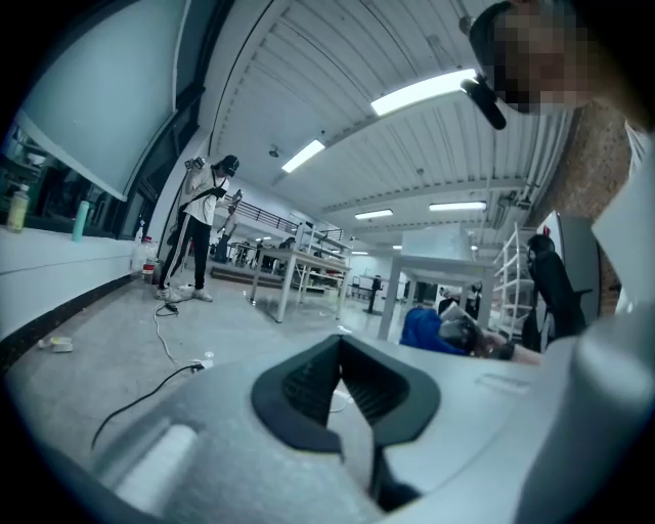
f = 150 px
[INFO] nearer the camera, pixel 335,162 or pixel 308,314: pixel 308,314
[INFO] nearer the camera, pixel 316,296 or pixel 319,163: pixel 319,163
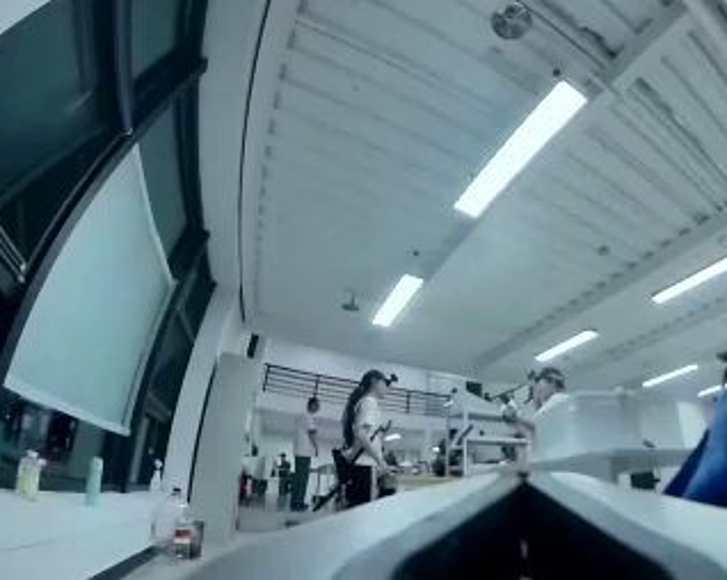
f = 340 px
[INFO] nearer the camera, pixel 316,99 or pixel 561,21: pixel 561,21
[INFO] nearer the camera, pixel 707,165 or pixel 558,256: pixel 707,165
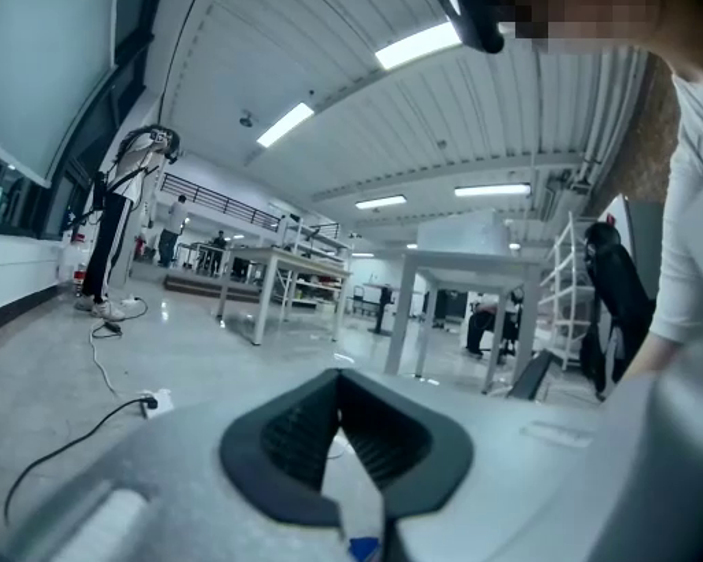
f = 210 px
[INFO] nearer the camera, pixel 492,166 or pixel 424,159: pixel 492,166
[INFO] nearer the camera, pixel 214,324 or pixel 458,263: pixel 458,263
